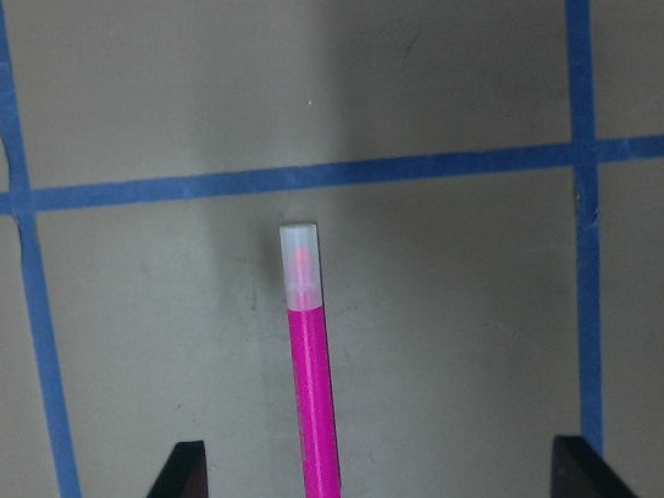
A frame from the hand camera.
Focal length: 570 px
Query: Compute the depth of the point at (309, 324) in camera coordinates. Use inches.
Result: About 9.5 in
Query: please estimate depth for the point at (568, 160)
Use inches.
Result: About 9.4 in
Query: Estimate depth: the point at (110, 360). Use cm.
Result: About 25.4 cm
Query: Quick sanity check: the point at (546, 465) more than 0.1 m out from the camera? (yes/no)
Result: Yes
